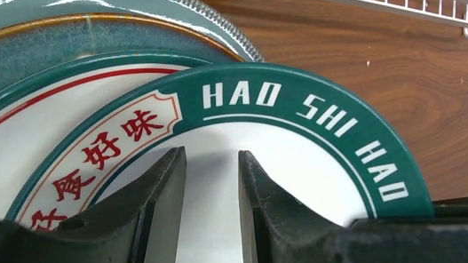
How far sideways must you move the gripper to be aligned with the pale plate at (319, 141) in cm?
Right: 5.1 centimeters
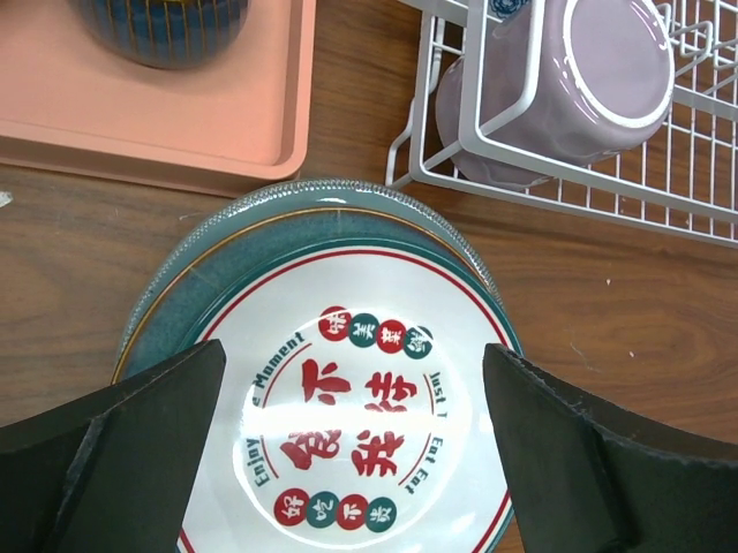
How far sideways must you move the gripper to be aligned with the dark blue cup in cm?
Left: 8.9 centimeters
